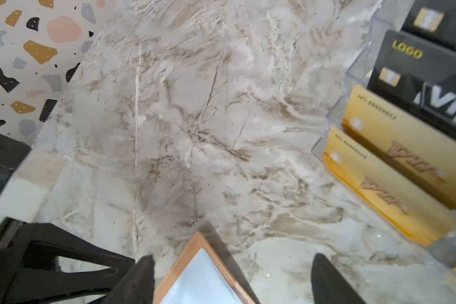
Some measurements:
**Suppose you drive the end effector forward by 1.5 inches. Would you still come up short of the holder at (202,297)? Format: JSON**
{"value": true}

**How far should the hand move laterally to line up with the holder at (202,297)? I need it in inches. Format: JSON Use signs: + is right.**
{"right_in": -1.2}

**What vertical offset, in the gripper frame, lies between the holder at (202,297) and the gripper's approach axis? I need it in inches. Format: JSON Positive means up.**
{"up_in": -6.1}

